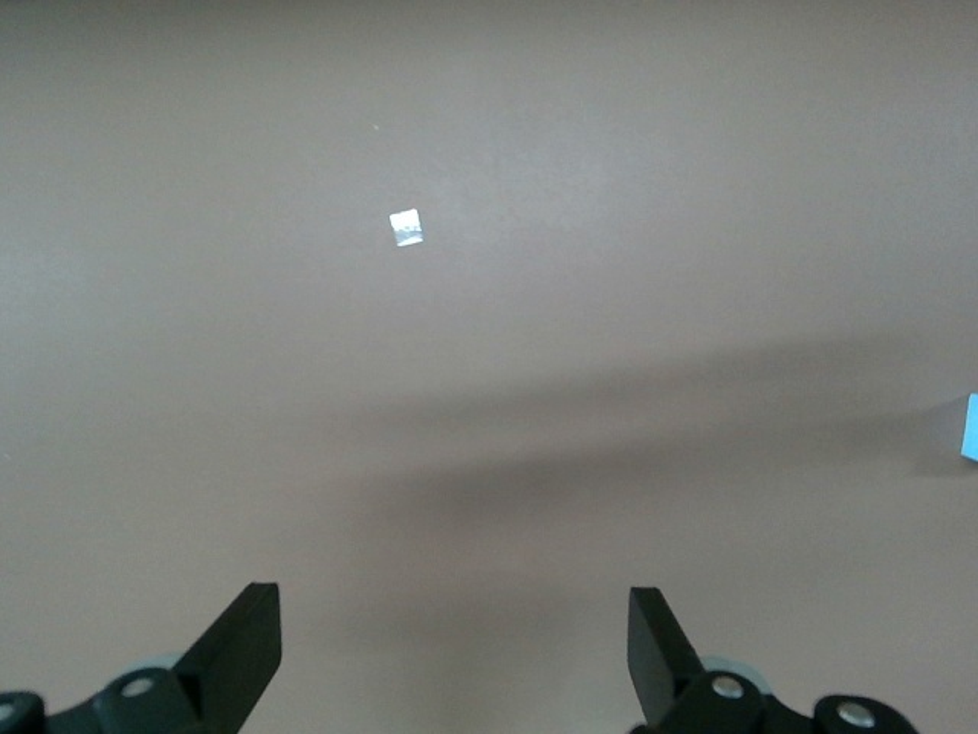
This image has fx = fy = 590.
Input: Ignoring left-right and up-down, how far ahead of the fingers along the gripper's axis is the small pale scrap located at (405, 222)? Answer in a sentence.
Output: The approach depth from the fingertips to the small pale scrap located at (405, 222) is about 40.6cm.
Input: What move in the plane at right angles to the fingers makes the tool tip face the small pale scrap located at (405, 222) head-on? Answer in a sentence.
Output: The sideways and vertical offset from the gripper's axis to the small pale scrap located at (405, 222) is 7.3cm to the left and 16.9cm up.
